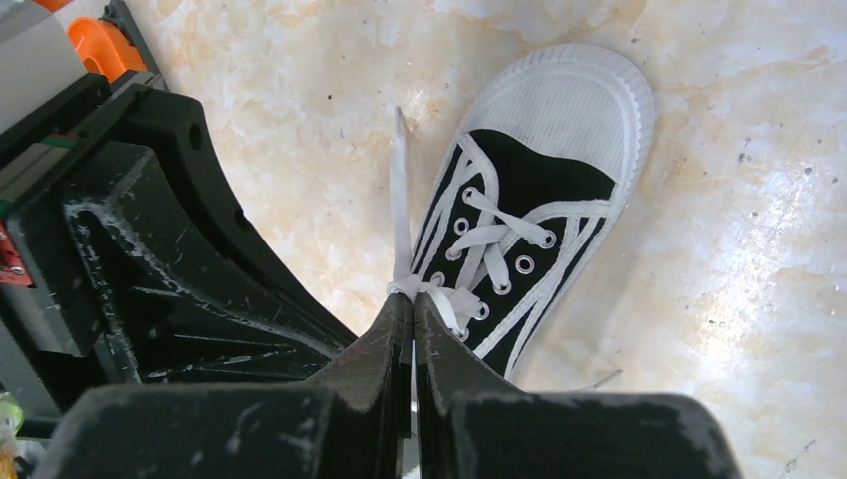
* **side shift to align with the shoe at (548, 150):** 6.0 centimeters to the right
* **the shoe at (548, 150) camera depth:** 19.4 centimeters
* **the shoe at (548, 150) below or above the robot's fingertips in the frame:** above
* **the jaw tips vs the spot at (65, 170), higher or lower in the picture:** lower
